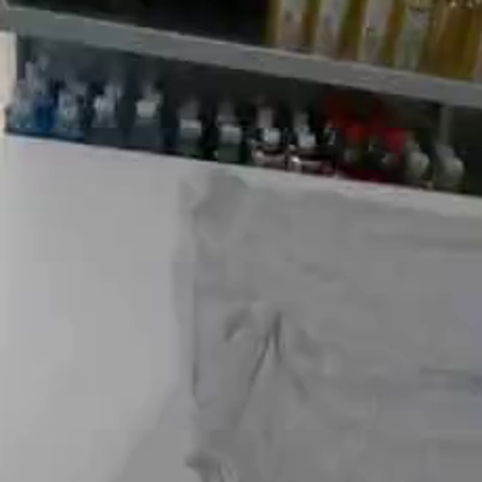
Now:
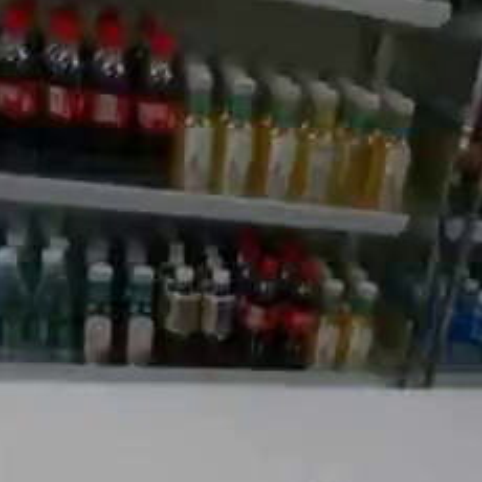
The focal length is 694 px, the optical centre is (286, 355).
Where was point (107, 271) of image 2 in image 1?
[197, 127]
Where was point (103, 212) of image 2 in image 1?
[197, 67]
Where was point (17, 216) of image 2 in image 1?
[116, 71]
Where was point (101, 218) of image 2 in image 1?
[195, 77]
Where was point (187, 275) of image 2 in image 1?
[274, 137]
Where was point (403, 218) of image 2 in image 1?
out of view
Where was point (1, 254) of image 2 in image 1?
[98, 103]
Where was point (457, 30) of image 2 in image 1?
out of view
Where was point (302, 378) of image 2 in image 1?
hidden
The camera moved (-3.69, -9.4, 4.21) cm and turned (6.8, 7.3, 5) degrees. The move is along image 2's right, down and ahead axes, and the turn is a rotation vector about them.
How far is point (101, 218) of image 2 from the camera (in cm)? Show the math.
In image 1: (195, 77)
Lens distortion: small
Without the rotation = (195, 77) rotated by (-6.8, -7.3, -5) degrees = (88, 175)
Shift in y = 175 - 218 = -43 px
Pixels from centre = 175 - 355 = -180 px
Depth = (focal length * move down - pixels from centre * move ahead) / shift = (694 * (-9.4) - (-180) * 4.21) / (-43) = (-6523.6 - (-757.8)) / (-43) = -5765.8 / (-43) = 134.1 cm
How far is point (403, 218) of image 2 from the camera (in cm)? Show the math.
In image 1: out of view, so can't triangulate
Estimated depth: about 128.0 cm
